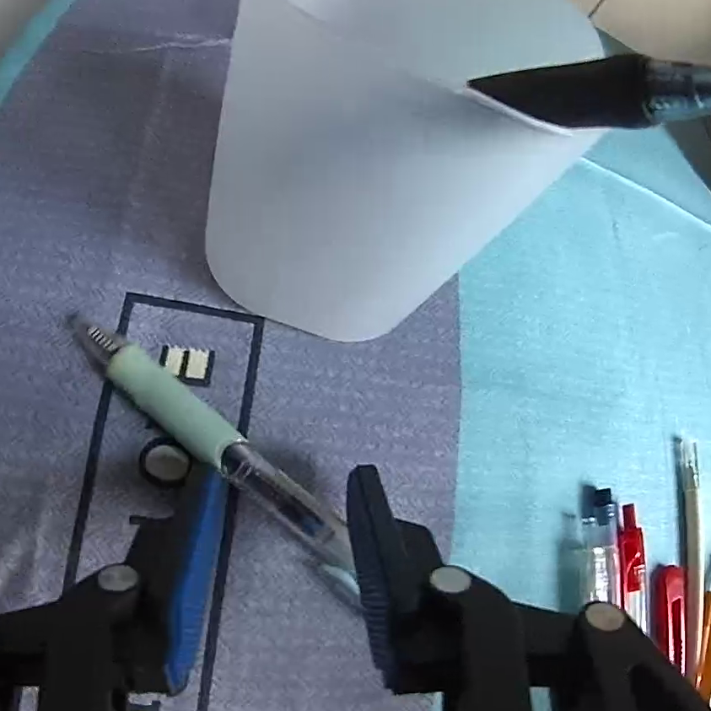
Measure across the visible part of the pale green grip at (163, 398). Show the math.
True size ≈ 3.7 cm
Endpoints: (115, 355), (223, 450)
Apparent size = sqrt((223 - 115)^2 + (450 - 355)^2) = 144 px
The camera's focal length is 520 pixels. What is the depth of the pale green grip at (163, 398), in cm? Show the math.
Distance = focal length * true size / apparent size = 520 * 3.7 / 144 = 13.4 cm
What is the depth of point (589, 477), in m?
0.152
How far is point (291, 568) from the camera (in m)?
0.123
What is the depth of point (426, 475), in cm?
13.9
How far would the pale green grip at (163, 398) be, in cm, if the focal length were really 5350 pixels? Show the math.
Distance = focal length * true size / apparent size = 5350 * 3.7 / 144 = 137.5 cm
